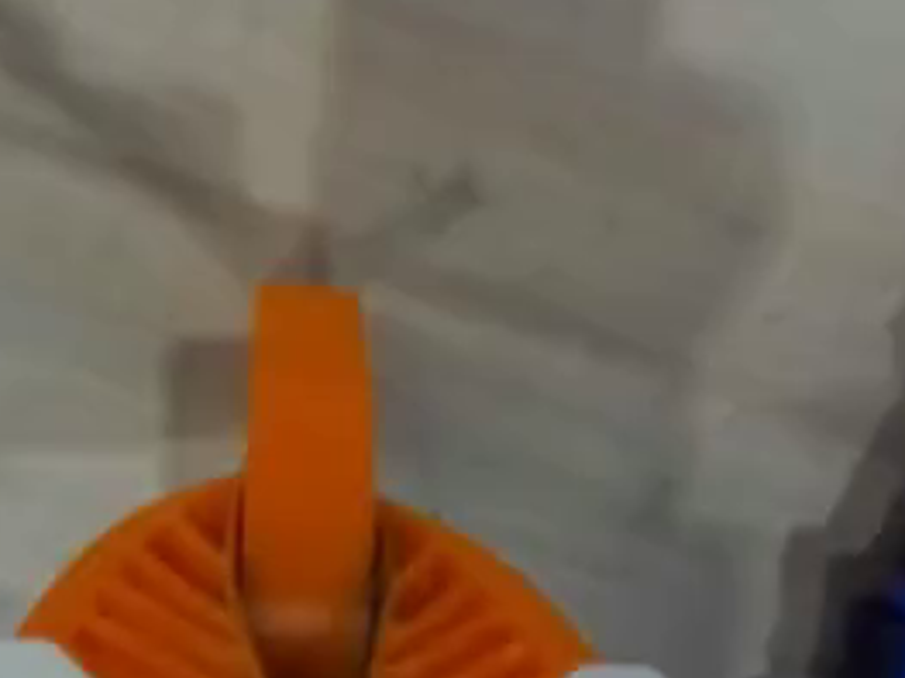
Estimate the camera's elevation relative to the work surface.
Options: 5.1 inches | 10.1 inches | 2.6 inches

10.1 inches

